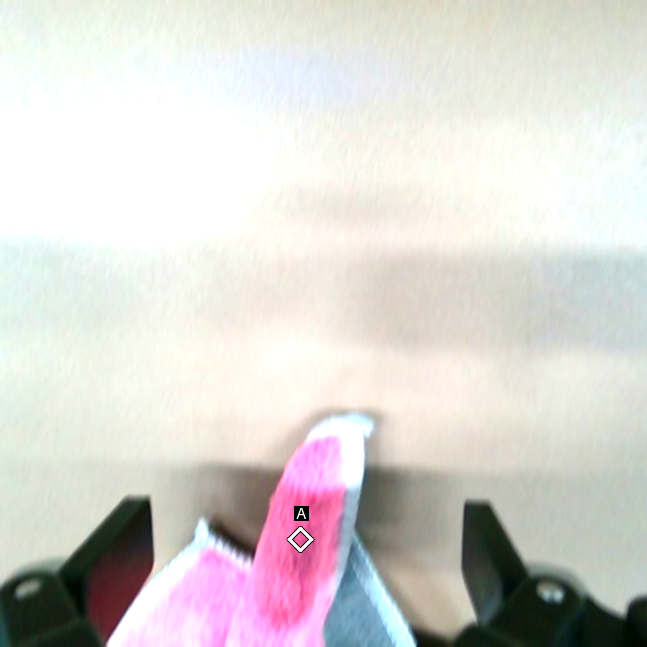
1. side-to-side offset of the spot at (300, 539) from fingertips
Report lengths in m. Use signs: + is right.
-0.003
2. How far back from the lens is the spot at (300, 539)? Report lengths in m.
0.152
